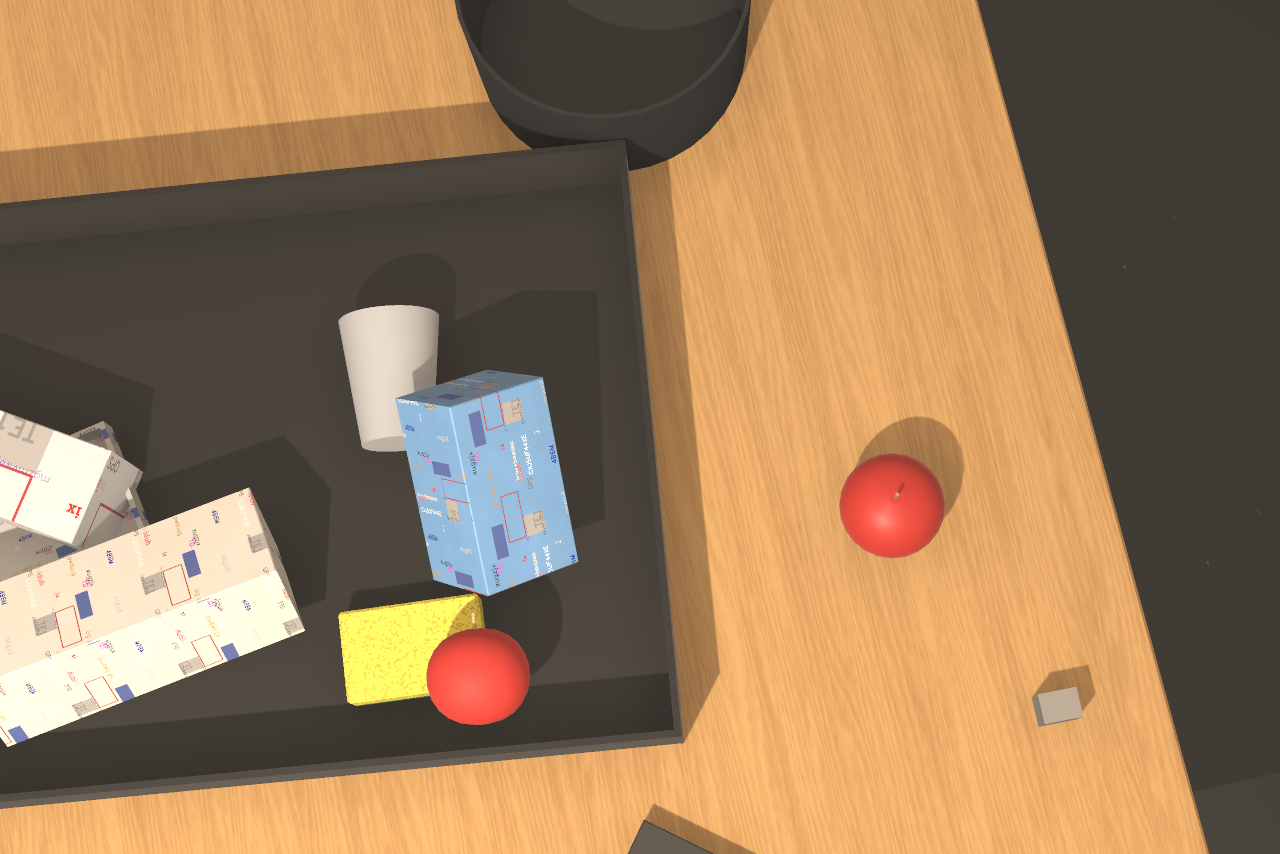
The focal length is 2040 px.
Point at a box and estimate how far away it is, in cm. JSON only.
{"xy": [487, 480], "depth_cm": 128.7}
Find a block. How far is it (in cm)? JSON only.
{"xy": [1057, 706], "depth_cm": 133.0}
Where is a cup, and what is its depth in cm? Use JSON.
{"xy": [388, 366], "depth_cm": 135.5}
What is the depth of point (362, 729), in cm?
136.9
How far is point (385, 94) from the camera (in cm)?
146.6
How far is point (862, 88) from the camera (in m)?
1.453
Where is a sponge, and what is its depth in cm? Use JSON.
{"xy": [399, 645], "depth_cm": 135.1}
